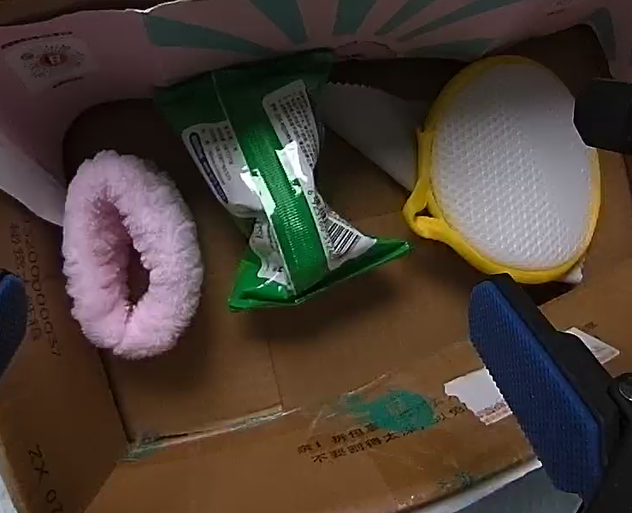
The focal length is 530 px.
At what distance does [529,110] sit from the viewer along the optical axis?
0.769ft

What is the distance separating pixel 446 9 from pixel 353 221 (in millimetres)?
102

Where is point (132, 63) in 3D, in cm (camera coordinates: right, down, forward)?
(-6.6, -6.9, 17.4)

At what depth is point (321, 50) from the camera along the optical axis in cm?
20.7

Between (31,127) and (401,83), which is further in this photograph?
(401,83)

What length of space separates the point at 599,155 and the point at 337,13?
0.591 ft

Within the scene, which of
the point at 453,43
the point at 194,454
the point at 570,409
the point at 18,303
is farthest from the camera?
the point at 453,43

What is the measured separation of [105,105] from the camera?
8.25 inches

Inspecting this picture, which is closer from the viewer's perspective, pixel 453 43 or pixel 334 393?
pixel 453 43

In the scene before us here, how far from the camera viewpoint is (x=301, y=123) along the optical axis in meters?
0.193

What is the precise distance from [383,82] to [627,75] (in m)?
0.145

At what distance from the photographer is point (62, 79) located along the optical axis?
172mm

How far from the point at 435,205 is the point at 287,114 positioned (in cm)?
7.8

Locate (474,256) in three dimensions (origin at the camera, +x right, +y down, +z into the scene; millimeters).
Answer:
(69, 2, 226)

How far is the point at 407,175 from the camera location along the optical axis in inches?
9.35

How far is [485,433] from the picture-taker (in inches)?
6.61

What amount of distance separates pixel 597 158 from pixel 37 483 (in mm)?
278

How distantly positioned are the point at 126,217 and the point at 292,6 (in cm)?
9.3

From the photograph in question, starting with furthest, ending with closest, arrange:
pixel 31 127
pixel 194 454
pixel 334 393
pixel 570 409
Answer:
pixel 334 393
pixel 194 454
pixel 31 127
pixel 570 409

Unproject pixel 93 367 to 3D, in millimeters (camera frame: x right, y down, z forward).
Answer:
(-88, 49, 200)

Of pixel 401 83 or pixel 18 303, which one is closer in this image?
pixel 18 303

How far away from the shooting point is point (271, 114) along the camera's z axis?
19.4cm

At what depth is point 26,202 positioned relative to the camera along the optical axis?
0.158 meters
